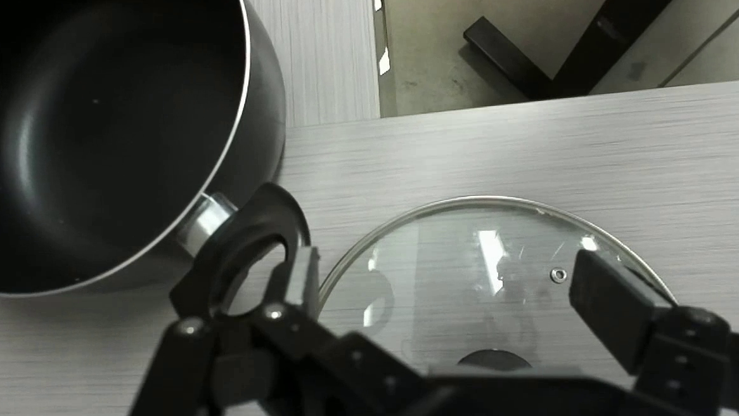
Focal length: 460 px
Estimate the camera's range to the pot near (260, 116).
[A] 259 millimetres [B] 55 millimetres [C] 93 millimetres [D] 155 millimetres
A
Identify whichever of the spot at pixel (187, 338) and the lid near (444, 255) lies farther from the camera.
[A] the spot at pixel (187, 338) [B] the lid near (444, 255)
B
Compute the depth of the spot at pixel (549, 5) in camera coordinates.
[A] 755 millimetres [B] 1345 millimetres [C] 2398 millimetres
B
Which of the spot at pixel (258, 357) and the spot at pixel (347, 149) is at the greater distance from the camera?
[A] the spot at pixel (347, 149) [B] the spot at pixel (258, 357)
A
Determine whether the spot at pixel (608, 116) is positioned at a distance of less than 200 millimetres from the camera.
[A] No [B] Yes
A
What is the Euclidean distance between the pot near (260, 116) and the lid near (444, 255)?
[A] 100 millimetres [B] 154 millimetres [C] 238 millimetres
B
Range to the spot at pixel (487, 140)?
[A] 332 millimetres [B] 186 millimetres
A
